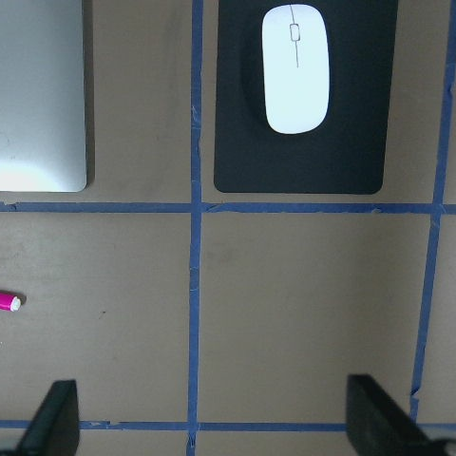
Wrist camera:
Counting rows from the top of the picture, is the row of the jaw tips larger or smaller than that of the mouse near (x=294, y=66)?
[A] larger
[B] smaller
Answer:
A
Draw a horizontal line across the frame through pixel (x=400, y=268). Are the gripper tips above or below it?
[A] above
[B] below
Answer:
B
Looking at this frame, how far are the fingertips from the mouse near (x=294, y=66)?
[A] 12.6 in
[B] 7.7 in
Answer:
A
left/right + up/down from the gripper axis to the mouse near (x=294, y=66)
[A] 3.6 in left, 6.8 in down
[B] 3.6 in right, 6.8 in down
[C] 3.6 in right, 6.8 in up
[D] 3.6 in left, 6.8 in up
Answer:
C
